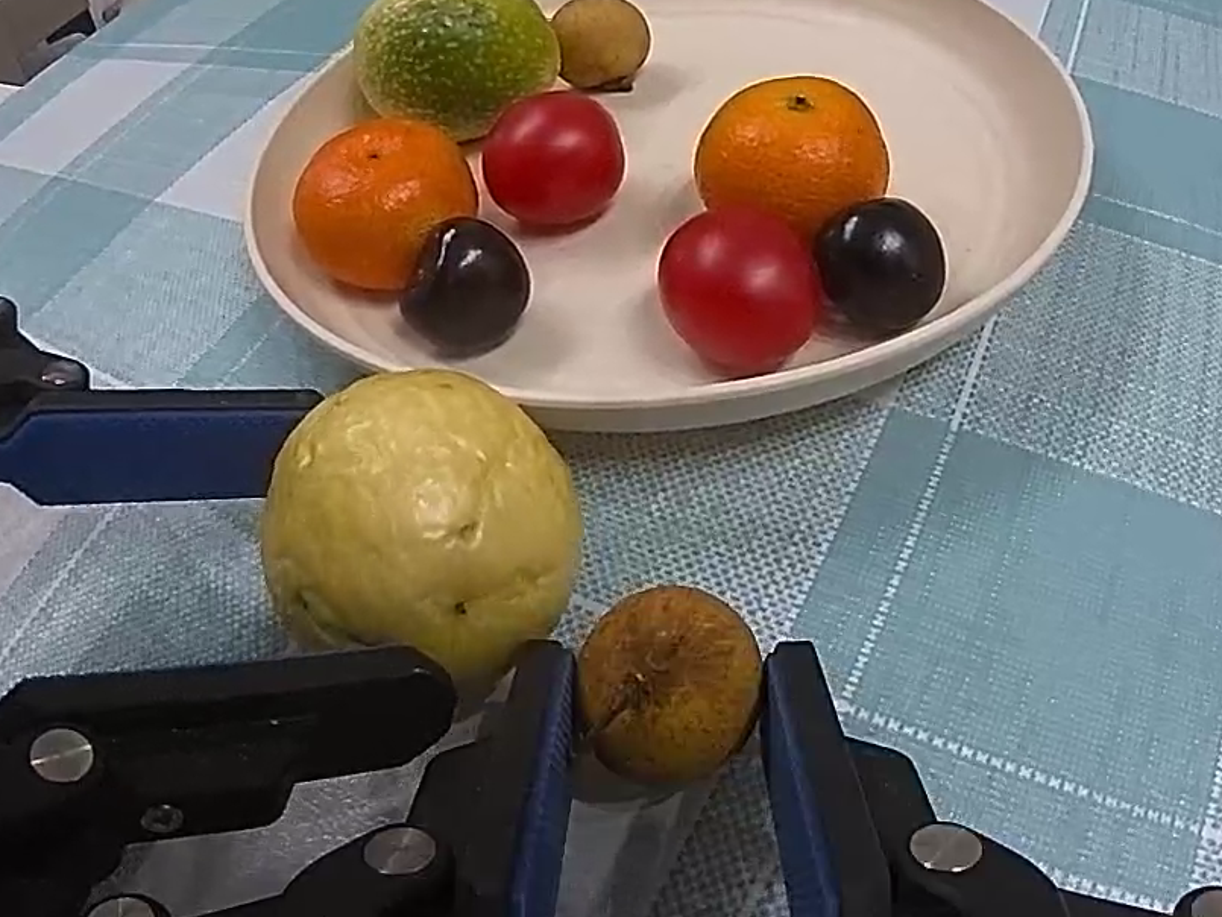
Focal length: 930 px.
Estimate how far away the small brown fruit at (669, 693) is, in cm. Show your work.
Physical size: about 2.7 cm
Edge pixels: (669, 586), (669, 787)
Size in the image = 787 - 586 = 201 px
Distance from the camera = focal length * physical size / size in the image = 930 * 2.7 / 201 = 12.5 cm
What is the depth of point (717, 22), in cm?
27.1
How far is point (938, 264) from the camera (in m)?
0.170
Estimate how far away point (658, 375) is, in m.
0.183
